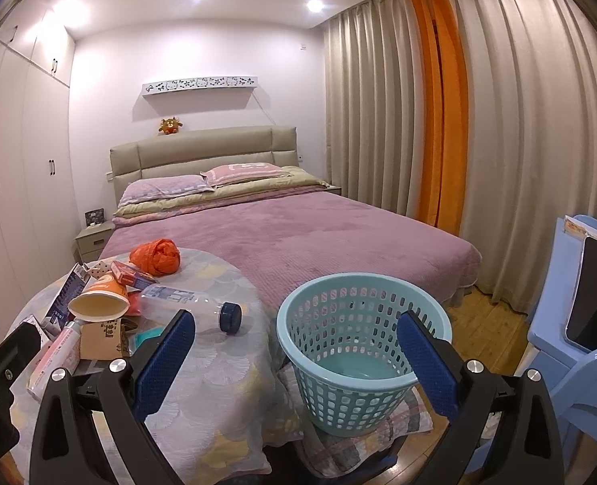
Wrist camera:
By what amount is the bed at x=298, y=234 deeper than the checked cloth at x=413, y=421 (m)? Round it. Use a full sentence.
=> The extra depth of the bed at x=298, y=234 over the checked cloth at x=413, y=421 is 0.78 metres.
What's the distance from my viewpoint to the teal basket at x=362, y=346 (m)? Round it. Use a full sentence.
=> Looking through the camera, the teal basket at x=362, y=346 is about 0.48 metres away.
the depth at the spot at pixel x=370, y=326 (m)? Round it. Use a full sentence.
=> The spot at pixel x=370, y=326 has a depth from the camera of 0.47 metres.
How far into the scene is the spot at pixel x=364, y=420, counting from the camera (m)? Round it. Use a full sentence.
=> The camera is separated from the spot at pixel x=364, y=420 by 0.30 metres.
